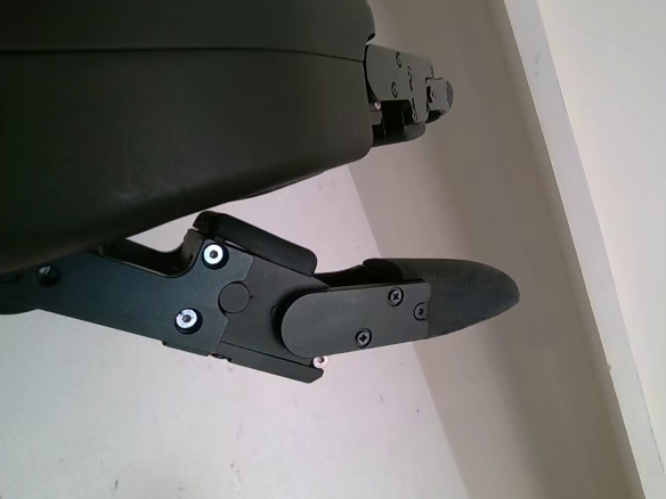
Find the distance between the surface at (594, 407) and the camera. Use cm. The depth is 33.3 cm.
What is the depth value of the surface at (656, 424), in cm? Estimated at 31.4 cm.
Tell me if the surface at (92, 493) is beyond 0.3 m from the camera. No
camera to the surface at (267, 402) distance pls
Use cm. It's 21.8 cm away.
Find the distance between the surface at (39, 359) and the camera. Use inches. Somewhere near 5.6 in.
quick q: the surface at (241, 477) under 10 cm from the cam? No
